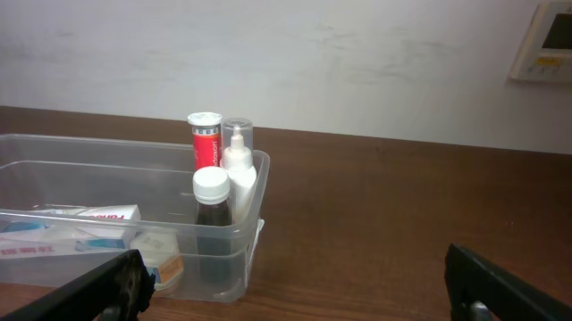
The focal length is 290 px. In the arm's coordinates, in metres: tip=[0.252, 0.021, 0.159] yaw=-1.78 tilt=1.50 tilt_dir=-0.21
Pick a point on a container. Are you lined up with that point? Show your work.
Container: pixel (89, 141)
Where the gripper would land if lowered vertically: below the picture
Error right in the picture ≈ -0.222 m
Error up in the picture ≈ 0.233 m
Picture right, in the arm's axes = (cos(yaw), sin(yaw)) = (cos(-1.78), sin(-1.78)) = (-0.208, -0.978)
Picture up, in the arm's axes = (-sin(yaw), cos(yaw)) = (0.978, -0.208)
Move = error right * picture right + error up * picture up = -0.222 * (-0.208, -0.978) + 0.233 * (0.978, -0.208) = (0.274, 0.169) m
Goal = tip + move = (0.252, 0.021) + (0.274, 0.169) = (0.526, 0.190) m
Length of the move = sqrt(0.274^2 + 0.169^2) = 0.322 m
Lined up (within 0.02 m)? 0.322 >= 0.02, so no
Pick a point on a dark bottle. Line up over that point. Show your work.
Dark bottle: pixel (213, 209)
Where the gripper would land if lowered vertically: below the picture
Error right in the picture ≈ -0.058 m
Error up in the picture ≈ 0.134 m
Picture right, in the arm's axes = (cos(yaw), sin(yaw)) = (cos(-1.78), sin(-1.78)) = (-0.208, -0.978)
Picture up, in the arm's axes = (-sin(yaw), cos(yaw)) = (0.978, -0.208)
Move = error right * picture right + error up * picture up = -0.058 * (-0.208, -0.978) + 0.134 * (0.978, -0.208) = (0.143, 0.029) m
Goal = tip + move = (0.252, 0.021) + (0.143, 0.029) = (0.395, 0.050) m
Length of the move = sqrt(0.143^2 + 0.029^2) = 0.146 m
Already lined up (within 0.02 m)? 0.146 >= 0.02, so no
